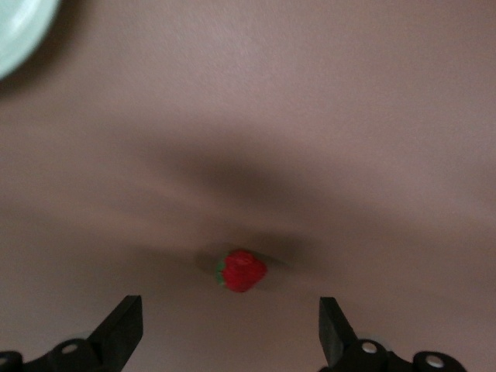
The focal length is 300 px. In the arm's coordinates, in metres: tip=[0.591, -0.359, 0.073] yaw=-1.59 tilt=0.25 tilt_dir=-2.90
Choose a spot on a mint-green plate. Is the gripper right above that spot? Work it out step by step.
Mint-green plate: pixel (25, 18)
Going straight down, the gripper lands at: (230, 238)
Gap right in the picture ≈ -0.110 m
Gap up in the picture ≈ 0.151 m
Picture right, in the arm's axes = (cos(yaw), sin(yaw)) = (cos(-1.59), sin(-1.59)) = (-0.019, -1.000)
Picture up, in the arm's axes = (-sin(yaw), cos(yaw)) = (1.000, -0.019)
Move = gap right × picture right + gap up × picture up = -0.110 × (-0.019, -1.000) + 0.151 × (1.000, -0.019) = (0.153, 0.107) m
Target = tip + move = (0.591, -0.359) + (0.153, 0.107) = (0.744, -0.252) m
Distance to move = √(0.153² + 0.107²) = 0.187 m
Lined up (within 0.02 m)? 0.187 ≥ 0.02, so no
